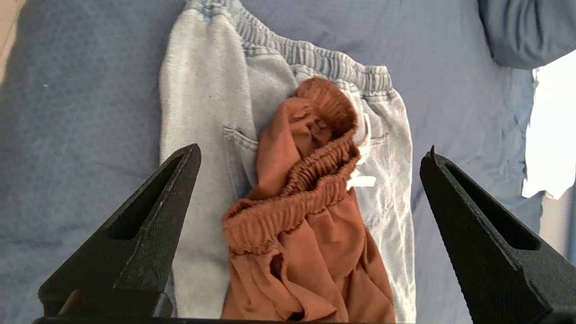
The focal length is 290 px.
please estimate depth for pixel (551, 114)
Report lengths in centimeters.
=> 103.1 cm.
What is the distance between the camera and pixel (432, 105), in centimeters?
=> 57.8 cm.
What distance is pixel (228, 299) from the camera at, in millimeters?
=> 298 mm.
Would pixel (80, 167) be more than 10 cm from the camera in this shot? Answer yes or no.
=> Yes.
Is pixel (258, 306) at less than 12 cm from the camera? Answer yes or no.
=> No.
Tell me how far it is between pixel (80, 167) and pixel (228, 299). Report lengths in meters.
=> 0.183 m.
